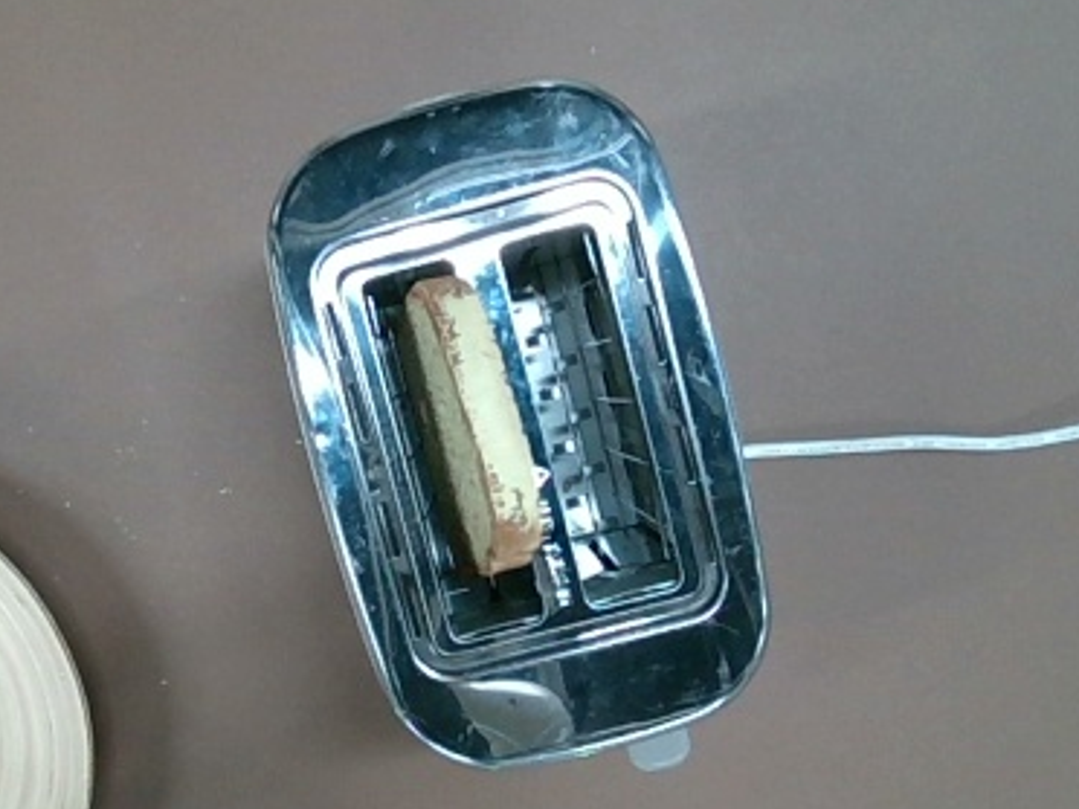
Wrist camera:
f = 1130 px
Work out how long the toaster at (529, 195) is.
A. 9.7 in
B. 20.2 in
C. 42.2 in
A
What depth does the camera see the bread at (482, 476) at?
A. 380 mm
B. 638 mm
A
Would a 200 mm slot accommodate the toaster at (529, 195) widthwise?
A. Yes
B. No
A
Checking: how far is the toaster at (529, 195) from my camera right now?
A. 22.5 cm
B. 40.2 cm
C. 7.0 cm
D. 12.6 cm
B
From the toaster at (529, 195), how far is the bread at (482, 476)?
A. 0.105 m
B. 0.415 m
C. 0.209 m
A
